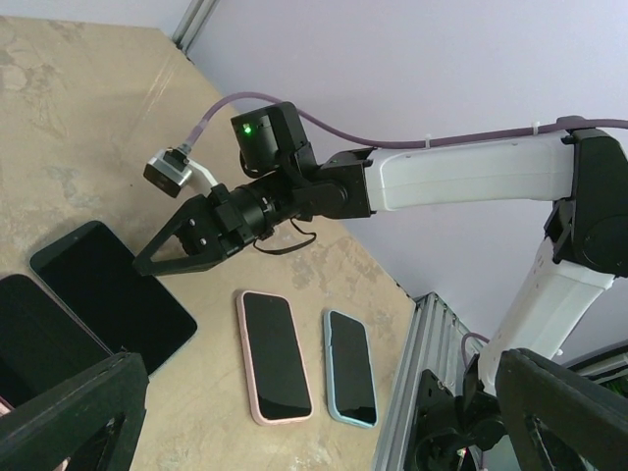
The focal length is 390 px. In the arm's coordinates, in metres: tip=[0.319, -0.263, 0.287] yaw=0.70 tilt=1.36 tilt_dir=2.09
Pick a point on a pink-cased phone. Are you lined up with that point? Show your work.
Pink-cased phone: at (275, 368)
Spot straight below the gripper: below the image
Error right in the image ≈ 0.150 m
Error up in the image ≈ 0.169 m
Image right, in the arm's axes = (cos(yaw), sin(yaw)) = (cos(0.70), sin(0.70)) = (0.765, 0.644)
Image up, in the arm's axes = (-sin(yaw), cos(yaw)) = (-0.644, 0.765)
Move = error right · image right + error up · image up = 0.150 · (0.765, 0.644) + 0.169 · (-0.644, 0.765) = (0.006, 0.226) m
Goal = tip + move = (0.319, -0.263) + (0.006, 0.226) = (0.325, -0.037) m
Length of the move = √(0.006² + 0.226²) = 0.226 m
Lined up (within 0.02 m)? 0.226 ≥ 0.02, so no
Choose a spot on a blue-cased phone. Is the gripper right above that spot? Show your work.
Blue-cased phone: at (350, 368)
Spot straight below the gripper: below the image
Error right in the image ≈ 0.269 m
Error up in the image ≈ 0.212 m
Image right, in the arm's axes = (cos(yaw), sin(yaw)) = (cos(0.70), sin(0.70)) = (0.765, 0.644)
Image up, in the arm's axes = (-sin(yaw), cos(yaw)) = (-0.644, 0.765)
Move = error right · image right + error up · image up = 0.269 · (0.765, 0.644) + 0.212 · (-0.644, 0.765) = (0.069, 0.335) m
Goal = tip + move = (0.319, -0.263) + (0.069, 0.335) = (0.388, 0.072) m
Length of the move = √(0.069² + 0.335²) = 0.342 m
Lined up (within 0.02 m)? 0.342 ≥ 0.02, so no
